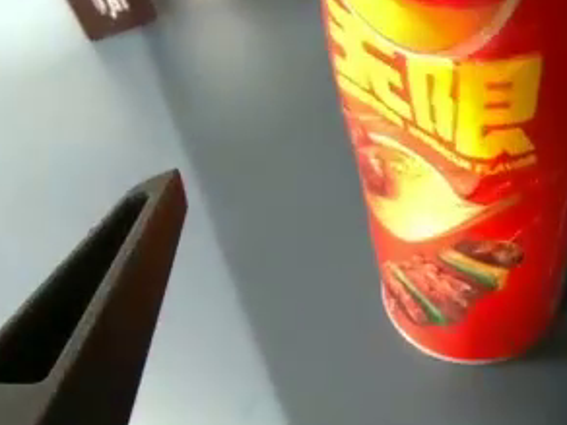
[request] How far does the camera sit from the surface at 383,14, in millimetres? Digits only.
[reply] 121
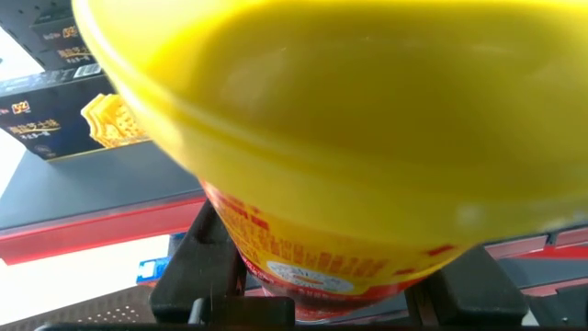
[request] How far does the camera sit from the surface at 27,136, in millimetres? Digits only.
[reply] 339
